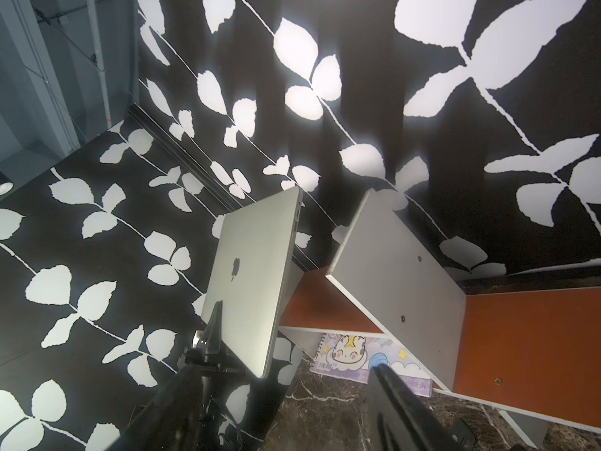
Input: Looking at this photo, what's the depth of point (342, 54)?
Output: 41.3 cm.
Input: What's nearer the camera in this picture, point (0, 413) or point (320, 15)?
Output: Point (320, 15).
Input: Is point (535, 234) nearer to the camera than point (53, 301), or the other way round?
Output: Point (535, 234).
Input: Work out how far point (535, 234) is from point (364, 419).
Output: 47.1 cm.
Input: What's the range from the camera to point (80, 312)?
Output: 59.8 cm.
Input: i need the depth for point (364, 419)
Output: 54.3 cm.
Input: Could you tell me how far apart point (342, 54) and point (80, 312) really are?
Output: 80.0 cm.
